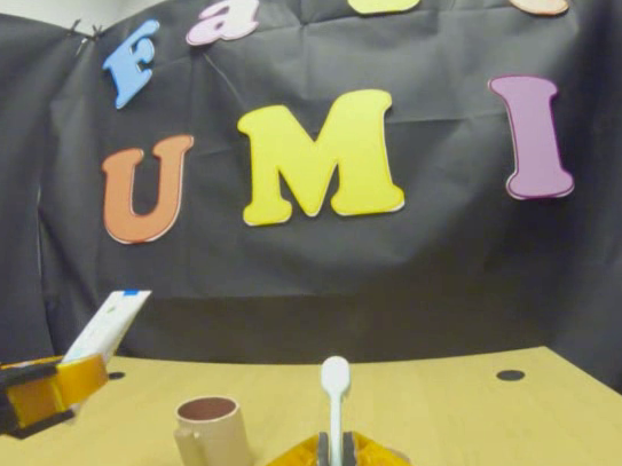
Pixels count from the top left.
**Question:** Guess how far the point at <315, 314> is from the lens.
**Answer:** approx. 793 millimeters

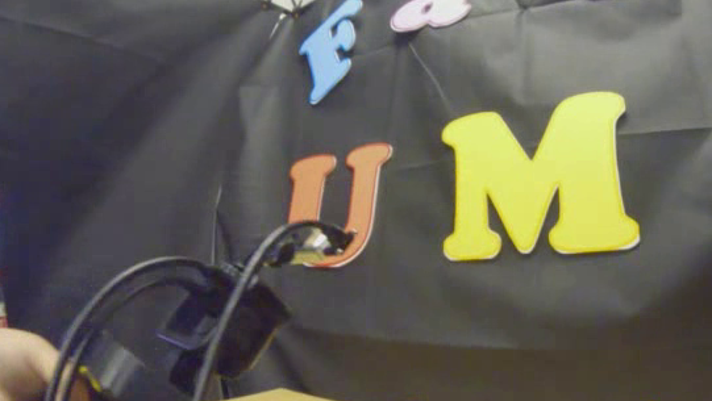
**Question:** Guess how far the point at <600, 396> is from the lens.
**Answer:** approx. 541 millimeters

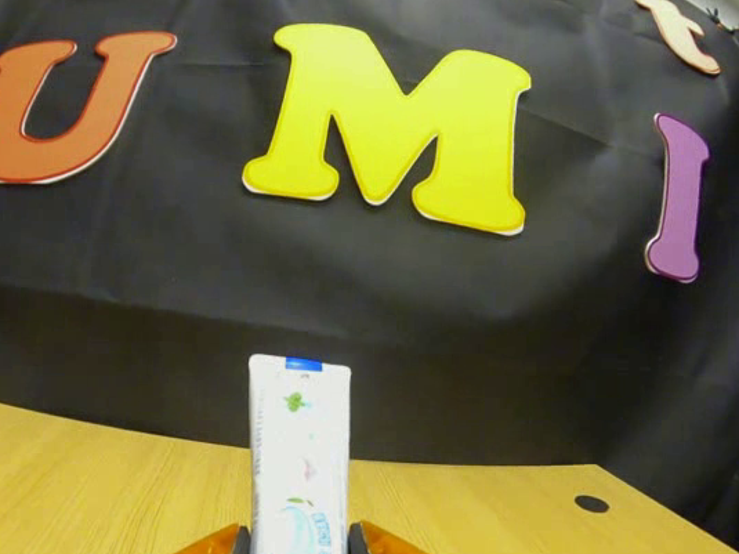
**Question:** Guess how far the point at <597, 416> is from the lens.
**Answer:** approx. 564 millimeters

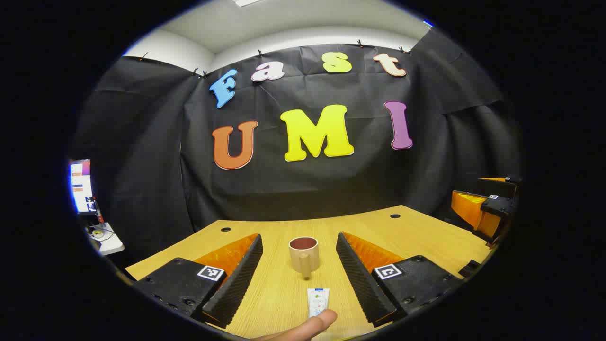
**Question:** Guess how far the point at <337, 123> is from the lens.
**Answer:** approx. 669 millimeters

